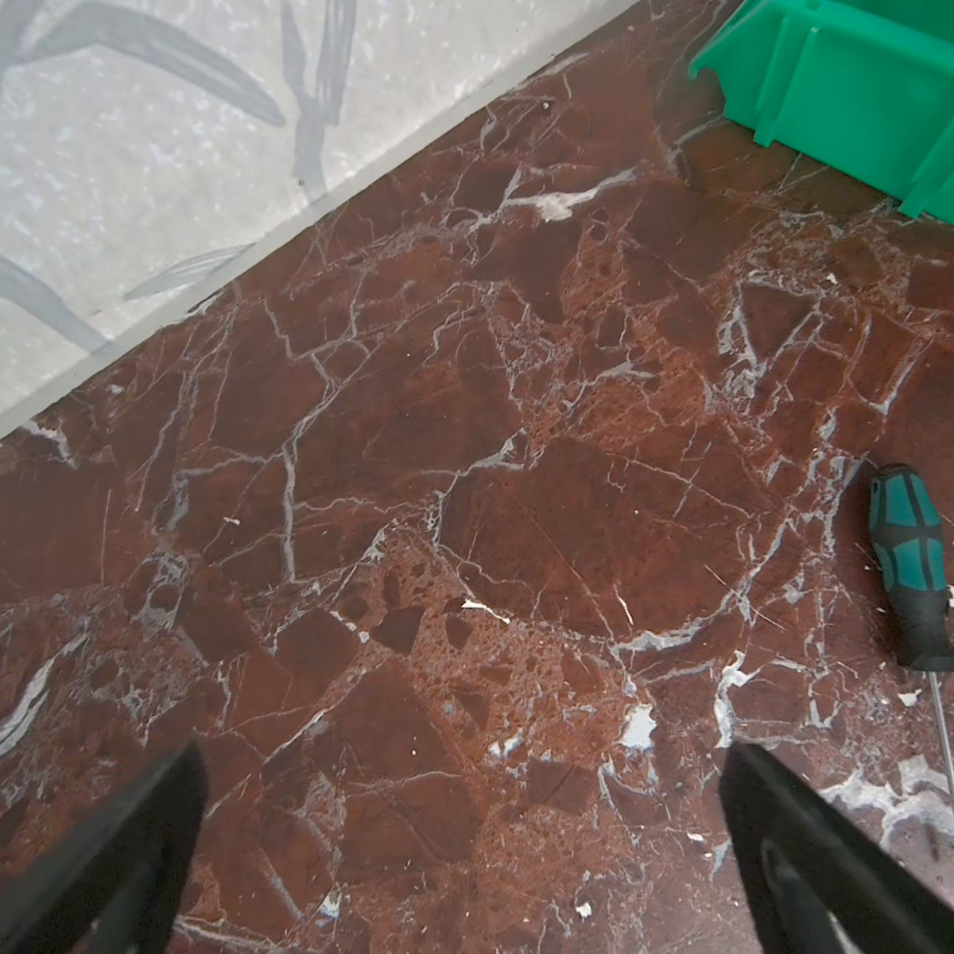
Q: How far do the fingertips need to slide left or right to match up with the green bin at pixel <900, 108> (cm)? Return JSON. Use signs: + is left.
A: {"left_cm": -22.0}
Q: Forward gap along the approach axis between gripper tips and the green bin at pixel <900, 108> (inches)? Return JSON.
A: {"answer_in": 9.8}
